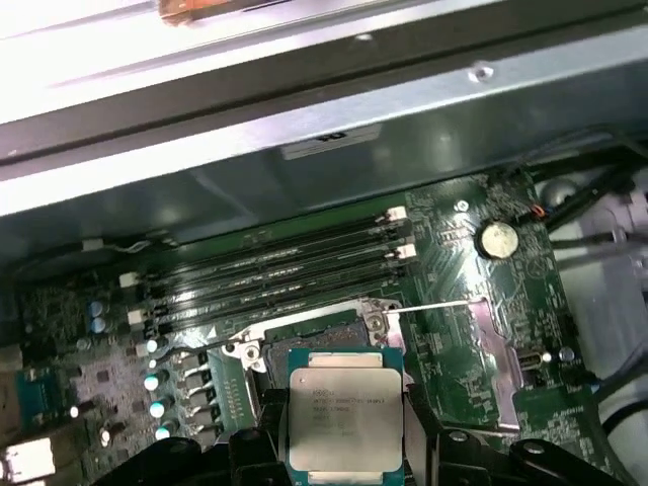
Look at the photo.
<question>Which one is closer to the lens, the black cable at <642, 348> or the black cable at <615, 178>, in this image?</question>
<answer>black cable at <642, 348></answer>
